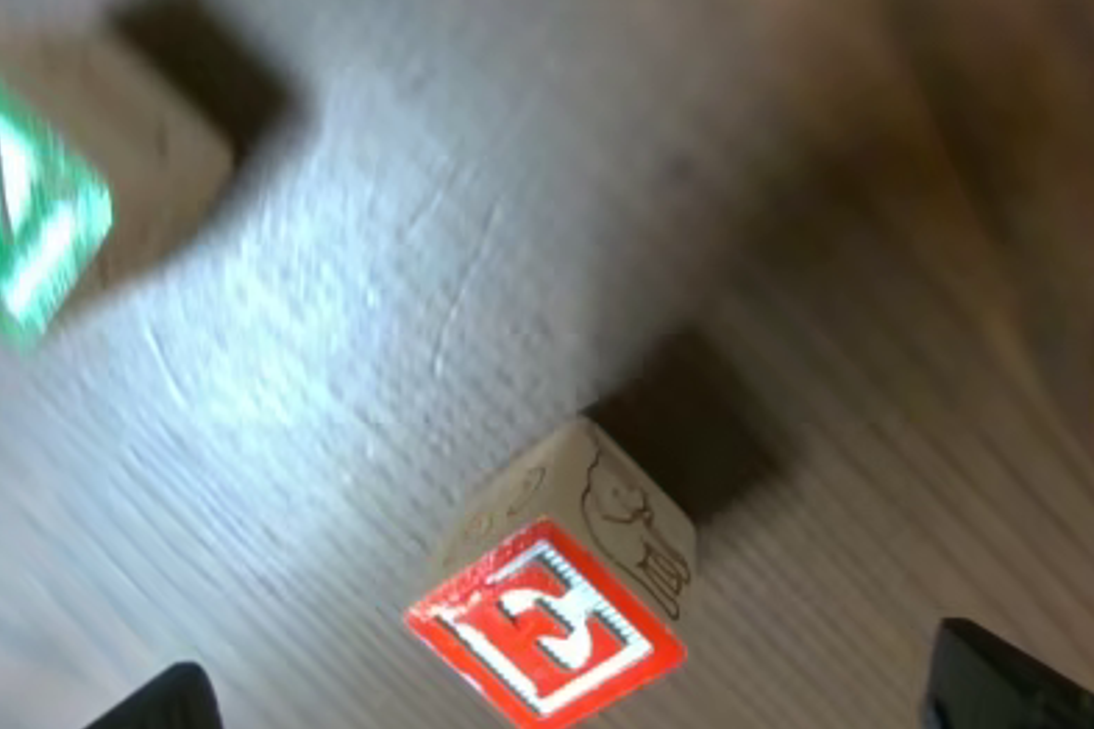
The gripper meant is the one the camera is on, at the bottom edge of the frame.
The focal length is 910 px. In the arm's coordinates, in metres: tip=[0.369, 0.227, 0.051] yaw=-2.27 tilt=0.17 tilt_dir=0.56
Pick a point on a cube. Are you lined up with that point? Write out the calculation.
Cube: at (43, 162)
Going straight down, the gripper lands at: (577, 576)
Error right in the image ≈ -0.068 m
Error up in the image ≈ 0.051 m
Image right, in the arm's axes = (cos(yaw), sin(yaw)) = (cos(-2.27), sin(-2.27)) = (-0.644, -0.765)
Image up, in the arm's axes = (-sin(yaw), cos(yaw)) = (0.765, -0.644)
Move = error right · image right + error up · image up = -0.068 · (-0.644, -0.765) + 0.051 · (0.765, -0.644) = (0.083, 0.019) m
Goal = tip + move = (0.369, 0.227) + (0.083, 0.019) = (0.452, 0.246) m
Length of the move = √(0.083² + 0.019²) = 0.085 m
Lined up (within 0.02 m)? 0.085 ≥ 0.02, so no
